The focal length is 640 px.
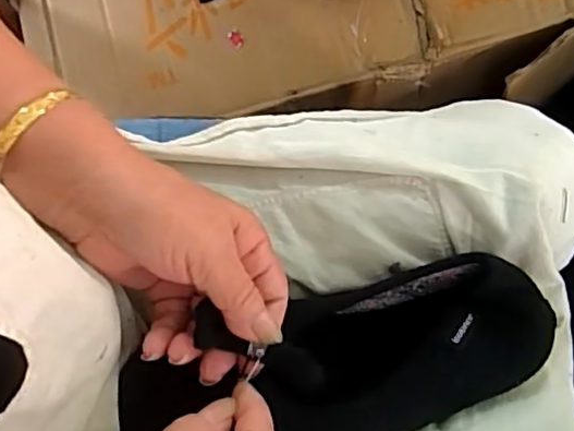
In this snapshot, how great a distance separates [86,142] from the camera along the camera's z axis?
31.6 cm

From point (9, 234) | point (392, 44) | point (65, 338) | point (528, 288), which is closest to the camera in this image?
point (9, 234)

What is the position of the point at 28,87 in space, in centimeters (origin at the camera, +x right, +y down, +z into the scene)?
(-12.0, -6.1, 31.8)

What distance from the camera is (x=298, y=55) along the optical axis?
0.587 meters

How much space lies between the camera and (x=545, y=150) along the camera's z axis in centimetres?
39.5

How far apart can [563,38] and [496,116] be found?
0.221 metres

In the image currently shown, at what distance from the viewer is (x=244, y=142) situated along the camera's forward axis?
398 millimetres

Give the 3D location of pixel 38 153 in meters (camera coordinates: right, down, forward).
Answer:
(-0.114, -0.029, 0.314)

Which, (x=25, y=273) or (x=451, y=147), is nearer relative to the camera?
(x=25, y=273)

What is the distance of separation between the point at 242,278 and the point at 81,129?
4.12 inches

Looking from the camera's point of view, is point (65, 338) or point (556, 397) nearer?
point (65, 338)

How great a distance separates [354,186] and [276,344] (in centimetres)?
10.9

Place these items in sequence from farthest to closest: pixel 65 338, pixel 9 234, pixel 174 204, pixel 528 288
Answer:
pixel 528 288
pixel 174 204
pixel 65 338
pixel 9 234

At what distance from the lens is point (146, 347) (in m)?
0.328

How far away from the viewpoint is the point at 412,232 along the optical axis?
0.380m

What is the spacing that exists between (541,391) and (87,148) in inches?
11.78

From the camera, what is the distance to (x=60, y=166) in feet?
1.034

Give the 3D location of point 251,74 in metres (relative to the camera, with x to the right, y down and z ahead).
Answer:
(-0.032, -0.130, 0.592)

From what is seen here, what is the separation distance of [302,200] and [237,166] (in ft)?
0.145

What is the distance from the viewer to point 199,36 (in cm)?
59.1

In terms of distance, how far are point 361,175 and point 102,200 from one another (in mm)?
149

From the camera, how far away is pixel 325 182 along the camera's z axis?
388 mm

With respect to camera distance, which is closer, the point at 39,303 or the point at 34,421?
the point at 39,303
